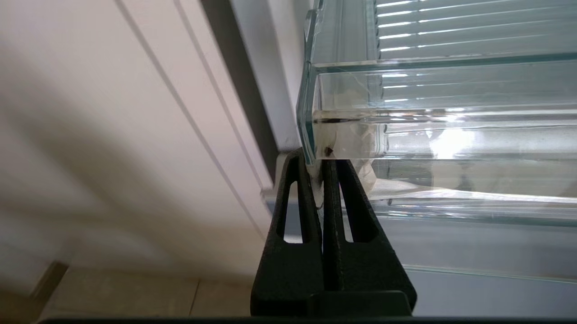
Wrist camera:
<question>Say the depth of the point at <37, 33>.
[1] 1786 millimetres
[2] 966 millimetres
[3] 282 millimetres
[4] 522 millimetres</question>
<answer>3</answer>
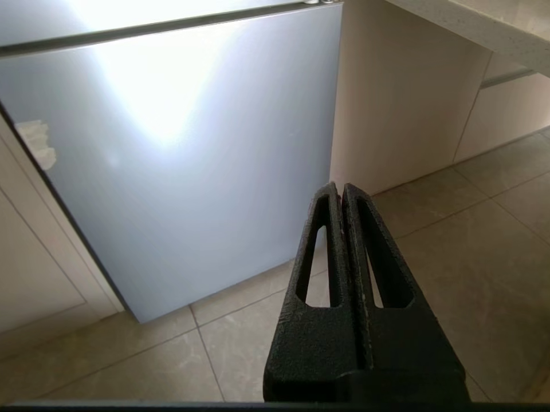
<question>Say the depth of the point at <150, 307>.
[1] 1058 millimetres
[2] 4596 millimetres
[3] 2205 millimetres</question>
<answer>1</answer>
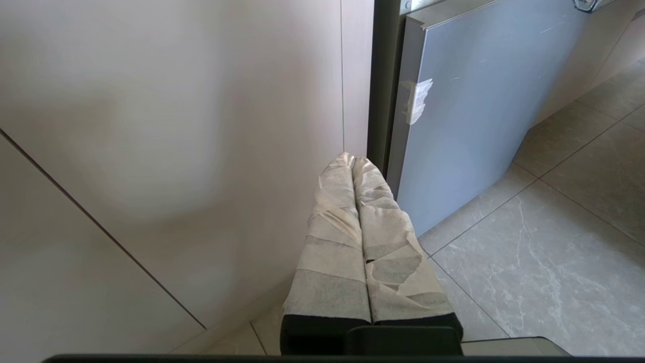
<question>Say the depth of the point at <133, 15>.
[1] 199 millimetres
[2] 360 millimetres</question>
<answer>2</answer>
